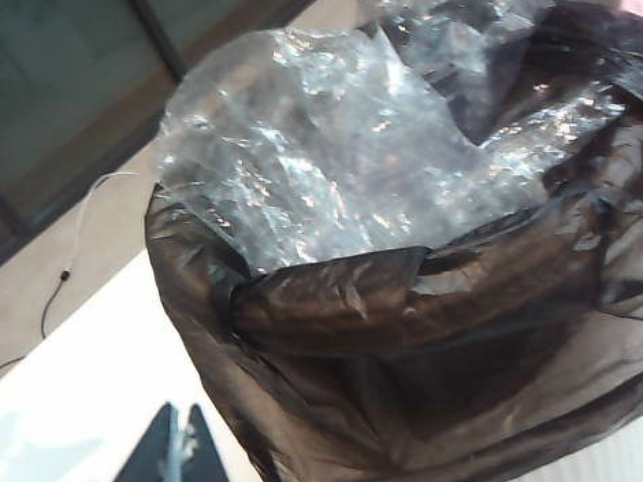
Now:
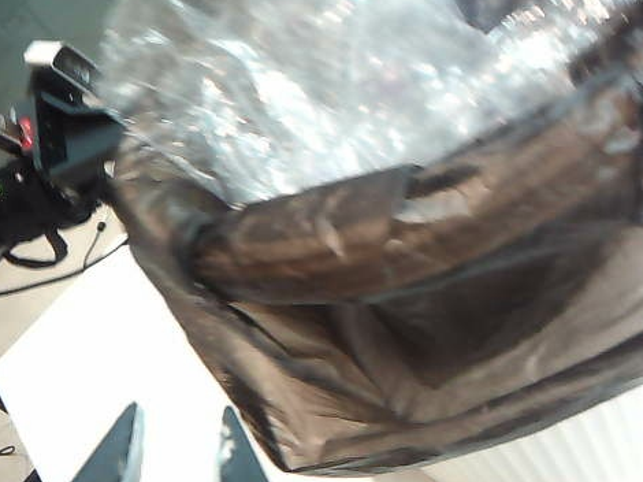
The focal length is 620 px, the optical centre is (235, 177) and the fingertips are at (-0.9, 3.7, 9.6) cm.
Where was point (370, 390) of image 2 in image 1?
[372, 439]
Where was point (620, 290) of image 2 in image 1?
[581, 363]
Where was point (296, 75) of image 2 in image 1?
[318, 162]
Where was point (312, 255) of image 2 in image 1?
[340, 315]
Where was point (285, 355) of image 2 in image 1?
[303, 402]
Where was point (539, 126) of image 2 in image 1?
[525, 225]
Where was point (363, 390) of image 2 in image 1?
[366, 439]
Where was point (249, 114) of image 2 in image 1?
[276, 190]
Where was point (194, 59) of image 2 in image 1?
[232, 140]
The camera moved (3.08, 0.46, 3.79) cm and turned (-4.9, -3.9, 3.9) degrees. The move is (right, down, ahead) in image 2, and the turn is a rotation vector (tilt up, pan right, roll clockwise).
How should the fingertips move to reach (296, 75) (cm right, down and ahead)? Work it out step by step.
Same point in image 1: (318, 162)
Lens distortion: small
Without the rotation = (318, 162) rotated by (4.9, 3.9, -3.9) degrees = (359, 101)
Parallax in x = 359 − 296 = 63 px
Pixels from centre = 359 − 235 = 124 px
Depth = (focal length × move right − pixels from centre × move ahead) / parallax = (620 × 3.08 − 124 × 3.79) / 63 = (1909.6 − 469.96) / 63 = 1439.64 / 63 = 22.9 cm
Right of the camera = (x − centre x) × depth / focal length = (296 − 235) × 22.9 / 620 = 2.3 cm
Down from the camera = (y − centre y) × depth / focal length = (75 − 177) × 22.9 / 620 = -3.8 cm
From the fingertips = (right, down, depth) − fingertips = (2.3, -3.8, 22.9) − (-0.9, 3.7, 9.6) = (3.2, -7.5, 13.3) cm
If I closed now, would that point be between the fingertips? no
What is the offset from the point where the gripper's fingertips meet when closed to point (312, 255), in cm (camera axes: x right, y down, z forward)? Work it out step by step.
Same point in image 1: (340, 315)
Lens distortion: small
Without the rotation = (340, 315) rotated by (4.9, 3.9, -3.9) degrees = (389, 253)
Parallax in x = 389 − 312 = 77 px
Pixels from centre = 389 − 235 = 154 px
Depth = (focal length × move right − pixels from centre × move ahead) / parallax = (620 × 3.08 − 154 × 3.79) / 77 = (1909.6 − 583.66) / 77 = 1325.94 / 77 = 17.2 cm
Right of the camera = (x − centre x) × depth / focal length = (312 − 235) × 17.2 / 620 = 2.1 cm
Down from the camera = (y − centre y) × depth / focal length = (255 − 177) × 17.2 / 620 = 2.2 cm
From the fingertips = (right, down, depth) − fingertips = (2.1, 2.2, 17.2) − (-0.9, 3.7, 9.6) = (3.0, -1.5, 7.6) cm
If I closed now, would that point be between the fingertips? no
